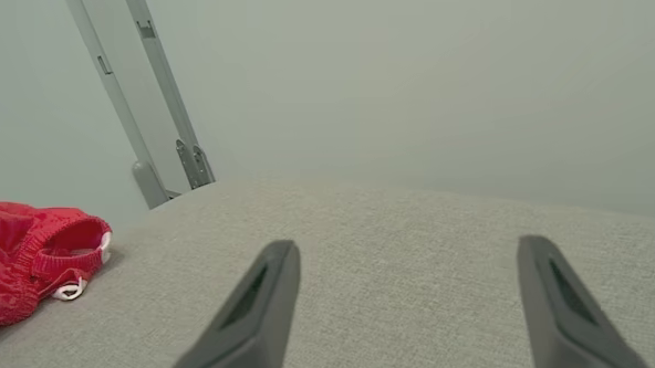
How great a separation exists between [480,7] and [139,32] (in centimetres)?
77.3

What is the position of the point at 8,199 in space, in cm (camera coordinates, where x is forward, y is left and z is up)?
(103.3, 56.5, -2.9)

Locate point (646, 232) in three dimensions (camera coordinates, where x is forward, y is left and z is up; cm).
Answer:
(36.0, -22.5, -3.4)

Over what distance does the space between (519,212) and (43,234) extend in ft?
1.34

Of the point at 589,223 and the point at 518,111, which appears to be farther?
the point at 518,111

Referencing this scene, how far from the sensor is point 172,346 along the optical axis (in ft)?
1.20

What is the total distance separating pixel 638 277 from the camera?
12.16 inches

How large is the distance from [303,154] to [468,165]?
350mm

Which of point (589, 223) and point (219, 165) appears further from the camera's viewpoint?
point (219, 165)

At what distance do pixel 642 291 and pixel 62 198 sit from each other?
3.477ft

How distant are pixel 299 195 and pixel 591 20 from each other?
1.277 ft

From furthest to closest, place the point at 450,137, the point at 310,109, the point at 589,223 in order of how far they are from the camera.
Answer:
the point at 310,109, the point at 450,137, the point at 589,223

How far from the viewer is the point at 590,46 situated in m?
0.62

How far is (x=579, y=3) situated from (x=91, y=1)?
90.7 centimetres

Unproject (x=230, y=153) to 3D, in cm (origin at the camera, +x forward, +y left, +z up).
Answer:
(120.0, 20.1, 6.5)

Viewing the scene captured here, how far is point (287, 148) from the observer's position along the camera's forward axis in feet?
3.51

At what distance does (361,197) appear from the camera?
1.706ft

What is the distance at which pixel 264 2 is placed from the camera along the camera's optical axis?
936 millimetres

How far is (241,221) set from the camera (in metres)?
0.52

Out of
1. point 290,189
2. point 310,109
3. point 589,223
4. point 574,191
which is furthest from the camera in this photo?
point 310,109

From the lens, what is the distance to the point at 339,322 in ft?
1.11

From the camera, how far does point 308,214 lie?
50.2 cm

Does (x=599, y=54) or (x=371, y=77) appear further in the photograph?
(x=371, y=77)
